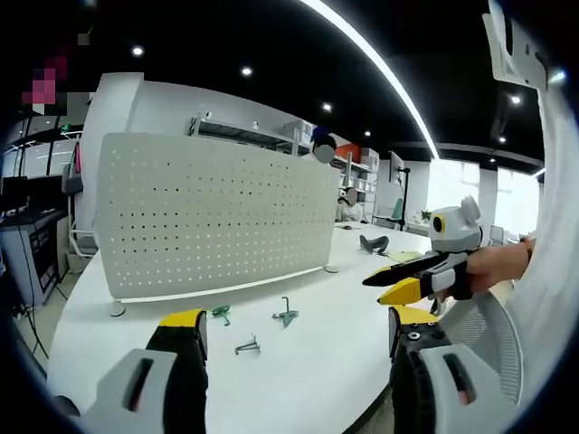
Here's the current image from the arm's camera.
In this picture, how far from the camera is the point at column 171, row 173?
32.8 cm.
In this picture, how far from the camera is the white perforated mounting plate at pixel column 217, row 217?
41.7 cm.
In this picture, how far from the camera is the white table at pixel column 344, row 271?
68.2 cm.
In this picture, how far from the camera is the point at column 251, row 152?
43.8 cm.
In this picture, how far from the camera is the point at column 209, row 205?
39.9 cm.
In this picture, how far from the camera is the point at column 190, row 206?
37.0 cm.
